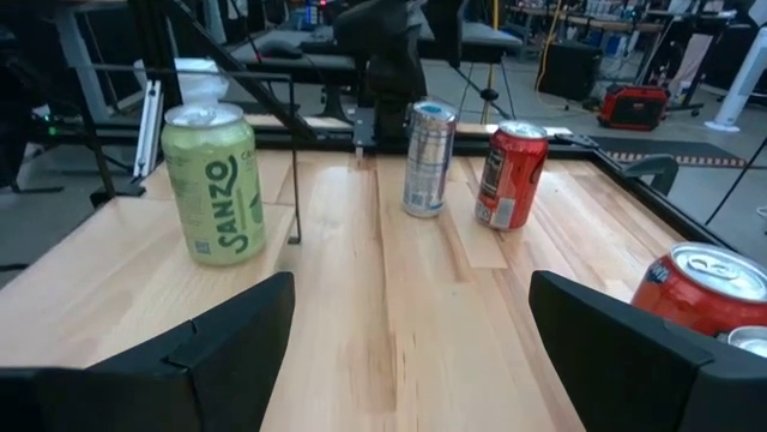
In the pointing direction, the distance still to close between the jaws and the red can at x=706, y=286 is 9.7 centimeters.
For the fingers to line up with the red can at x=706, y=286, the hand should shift 17.6 centimeters to the right.
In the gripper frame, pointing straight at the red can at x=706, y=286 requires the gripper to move down.
